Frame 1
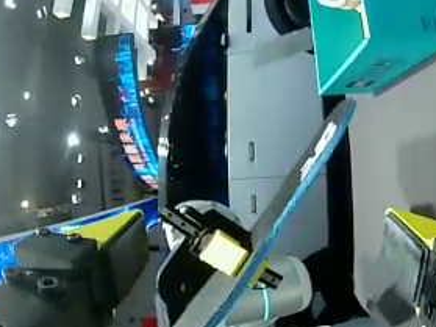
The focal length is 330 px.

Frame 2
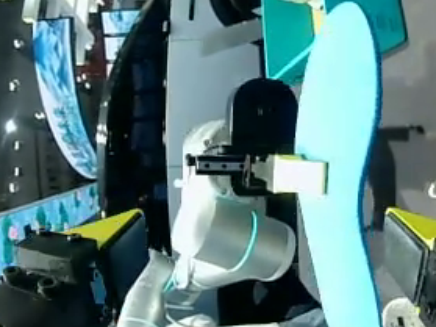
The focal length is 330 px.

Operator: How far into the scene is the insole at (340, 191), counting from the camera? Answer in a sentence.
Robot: Along the camera's viewing axis, the insole at (340, 191) is 0.19 m out.
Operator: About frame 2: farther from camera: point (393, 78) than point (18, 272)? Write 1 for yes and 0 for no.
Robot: 1
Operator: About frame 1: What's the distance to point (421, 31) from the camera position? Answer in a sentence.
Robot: The depth of point (421, 31) is 0.37 m.
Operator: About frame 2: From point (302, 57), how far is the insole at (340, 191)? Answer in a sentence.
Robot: The straight-line distance between point (302, 57) and the insole at (340, 191) is 0.39 m.
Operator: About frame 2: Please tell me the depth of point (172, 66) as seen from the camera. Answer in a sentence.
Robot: Point (172, 66) sits 2.69 m from the camera.
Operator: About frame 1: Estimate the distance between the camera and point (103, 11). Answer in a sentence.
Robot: The estimated depth of point (103, 11) from the camera is 6.25 m.
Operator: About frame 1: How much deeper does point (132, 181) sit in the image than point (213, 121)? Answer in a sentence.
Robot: The distance from the camera to point (132, 181) minus the distance to point (213, 121) comes out to 3.77 m.
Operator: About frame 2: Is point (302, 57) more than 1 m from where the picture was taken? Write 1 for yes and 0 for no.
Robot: 0
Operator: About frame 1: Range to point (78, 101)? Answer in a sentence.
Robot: Point (78, 101) lies at roughly 6.28 m from the camera.
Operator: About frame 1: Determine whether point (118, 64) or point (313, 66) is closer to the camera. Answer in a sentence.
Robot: Of point (118, 64) and point (313, 66), the shallower in depth is point (313, 66).
